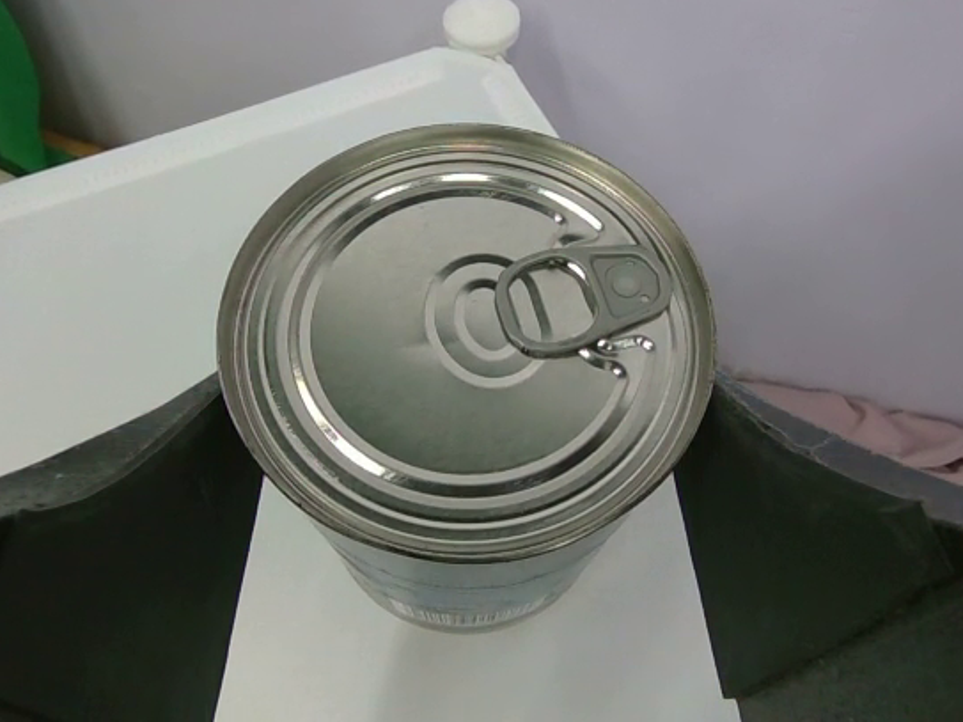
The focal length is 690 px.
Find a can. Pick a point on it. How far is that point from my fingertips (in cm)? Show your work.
Where the fingertips would meet: pixel (468, 377), depth ~ 14.9 cm
Can: pixel (467, 318), depth ~ 10.9 cm
Forward = object depth - fingertip depth = 10.9 - 14.9 = -4.0 cm
Right of the fingertips ~ 0.0 cm
Down from the fingertips ~ -1.4 cm
Distance = sqrt(forward**2 + right**2 + down**2) = sqrt((-4.0)**2 + 0.0**2 + (-1.4)**2) = 4.2 cm
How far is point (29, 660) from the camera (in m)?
0.068
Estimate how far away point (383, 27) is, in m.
0.393
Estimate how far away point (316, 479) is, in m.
0.098
